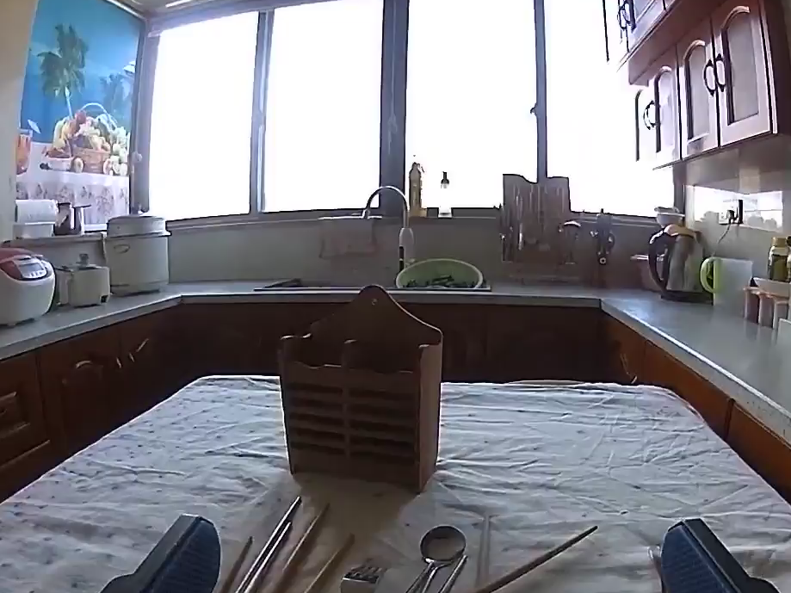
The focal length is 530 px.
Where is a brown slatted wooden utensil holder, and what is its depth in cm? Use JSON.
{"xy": [362, 379], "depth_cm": 48.9}
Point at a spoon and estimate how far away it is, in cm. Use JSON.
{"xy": [443, 542], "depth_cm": 39.4}
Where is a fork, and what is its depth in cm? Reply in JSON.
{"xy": [357, 585], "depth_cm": 34.6}
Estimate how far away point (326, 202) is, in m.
2.39
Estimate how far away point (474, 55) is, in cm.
216.9
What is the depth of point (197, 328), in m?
1.76
